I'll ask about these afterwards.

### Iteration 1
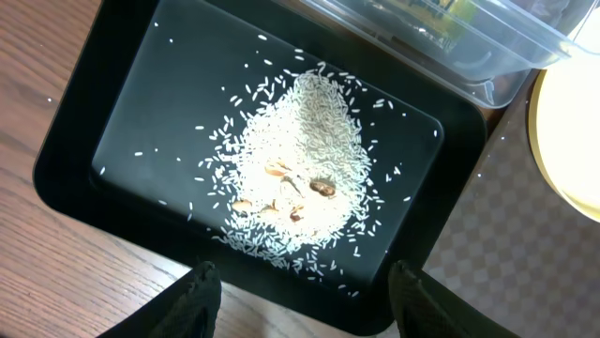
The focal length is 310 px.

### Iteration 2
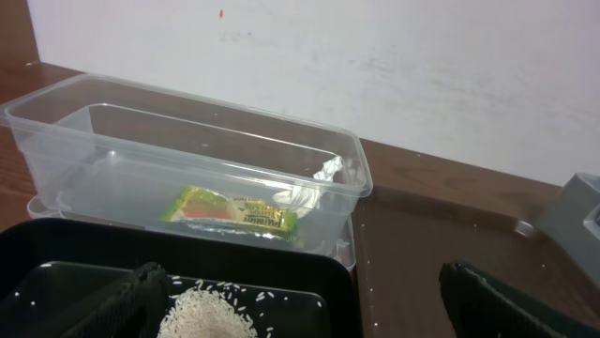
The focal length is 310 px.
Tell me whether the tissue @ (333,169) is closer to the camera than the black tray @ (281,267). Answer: No
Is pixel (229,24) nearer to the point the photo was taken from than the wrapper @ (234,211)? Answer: No
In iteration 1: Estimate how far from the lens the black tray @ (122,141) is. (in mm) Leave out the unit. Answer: 237
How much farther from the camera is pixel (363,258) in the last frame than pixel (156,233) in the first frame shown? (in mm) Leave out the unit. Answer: 109
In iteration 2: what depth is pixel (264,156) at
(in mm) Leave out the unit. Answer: 400
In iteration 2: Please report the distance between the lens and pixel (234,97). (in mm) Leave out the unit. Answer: 599
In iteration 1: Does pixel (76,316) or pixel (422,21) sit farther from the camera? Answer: pixel (76,316)
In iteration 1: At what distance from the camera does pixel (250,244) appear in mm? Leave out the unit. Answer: 251
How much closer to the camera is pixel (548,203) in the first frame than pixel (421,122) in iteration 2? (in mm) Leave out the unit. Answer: 333
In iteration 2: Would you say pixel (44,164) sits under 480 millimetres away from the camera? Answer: Yes
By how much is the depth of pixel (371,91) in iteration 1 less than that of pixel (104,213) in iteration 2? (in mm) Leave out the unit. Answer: 50
